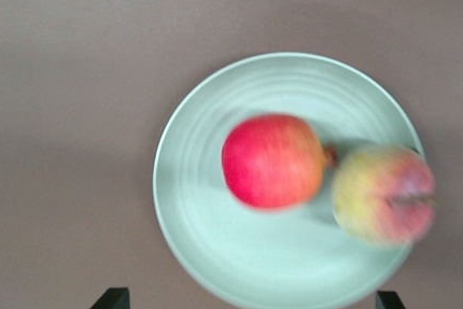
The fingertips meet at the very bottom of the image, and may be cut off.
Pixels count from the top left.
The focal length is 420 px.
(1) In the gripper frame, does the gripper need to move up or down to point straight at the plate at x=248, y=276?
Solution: Down
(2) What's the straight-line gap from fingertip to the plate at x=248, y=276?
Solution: Around 0.222 meters
